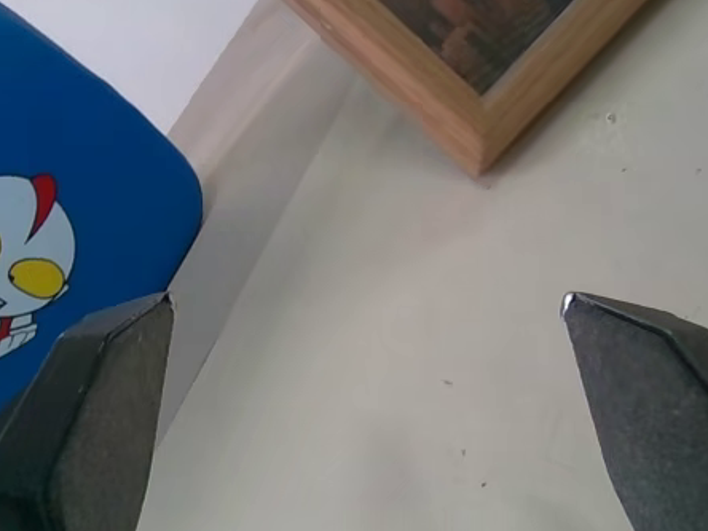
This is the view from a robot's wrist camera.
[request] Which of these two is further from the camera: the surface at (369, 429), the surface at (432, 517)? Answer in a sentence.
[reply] Between the surface at (369, 429) and the surface at (432, 517), the one lying at greater depth is the surface at (369, 429).
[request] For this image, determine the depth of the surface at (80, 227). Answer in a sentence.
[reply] The surface at (80, 227) lies at roughly 296 millimetres from the camera.
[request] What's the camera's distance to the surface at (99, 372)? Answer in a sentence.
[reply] The estimated depth of the surface at (99, 372) from the camera is 71 millimetres.
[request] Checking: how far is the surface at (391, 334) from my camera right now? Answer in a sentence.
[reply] The depth of the surface at (391, 334) is 187 millimetres.
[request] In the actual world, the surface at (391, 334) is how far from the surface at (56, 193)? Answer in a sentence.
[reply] The distance of the surface at (391, 334) from the surface at (56, 193) is about 193 millimetres.
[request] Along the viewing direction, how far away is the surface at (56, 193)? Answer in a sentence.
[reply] Seen from the camera, the surface at (56, 193) lies at a depth of 292 millimetres.
